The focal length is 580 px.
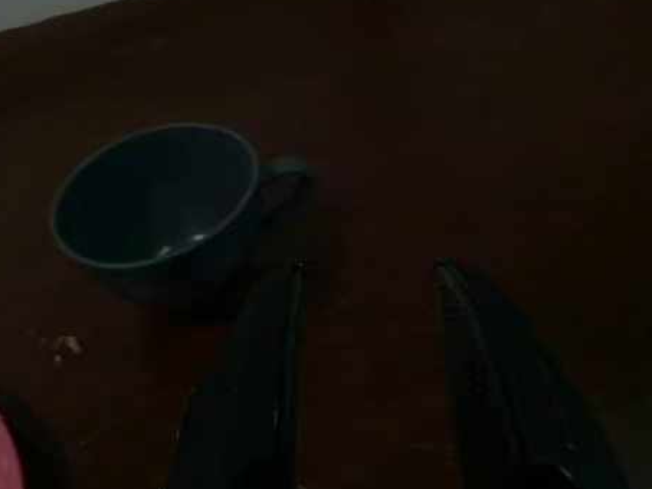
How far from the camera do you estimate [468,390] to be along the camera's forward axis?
0.086 meters

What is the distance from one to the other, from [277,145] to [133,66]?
0.209 meters

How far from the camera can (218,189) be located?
1.011 ft

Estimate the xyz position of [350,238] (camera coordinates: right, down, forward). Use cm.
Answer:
(1.3, -0.4, 32.9)

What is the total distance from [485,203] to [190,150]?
0.166 m

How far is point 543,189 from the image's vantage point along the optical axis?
33.2 cm

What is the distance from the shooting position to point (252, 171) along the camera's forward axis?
0.931ft

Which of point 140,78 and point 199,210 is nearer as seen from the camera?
point 199,210

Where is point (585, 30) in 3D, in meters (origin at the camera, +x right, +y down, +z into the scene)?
(0.197, -0.163, 0.440)

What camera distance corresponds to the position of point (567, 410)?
0.073 meters

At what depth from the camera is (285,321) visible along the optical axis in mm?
86

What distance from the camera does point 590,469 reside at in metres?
0.066

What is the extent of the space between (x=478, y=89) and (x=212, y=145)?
20.6cm

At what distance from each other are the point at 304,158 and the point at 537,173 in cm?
14.5

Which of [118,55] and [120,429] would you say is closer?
[120,429]

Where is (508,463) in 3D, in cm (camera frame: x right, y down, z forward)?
(2.1, 2.5, 7.0)

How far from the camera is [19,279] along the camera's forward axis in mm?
351

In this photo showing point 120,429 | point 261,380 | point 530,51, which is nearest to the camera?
point 261,380

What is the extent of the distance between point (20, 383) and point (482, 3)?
44.9 cm

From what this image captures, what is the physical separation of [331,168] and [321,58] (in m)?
0.148

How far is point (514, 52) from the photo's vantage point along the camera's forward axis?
1.429 ft

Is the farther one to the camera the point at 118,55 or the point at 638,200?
the point at 118,55

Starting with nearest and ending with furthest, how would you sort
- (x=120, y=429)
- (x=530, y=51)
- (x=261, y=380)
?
(x=261, y=380) → (x=120, y=429) → (x=530, y=51)
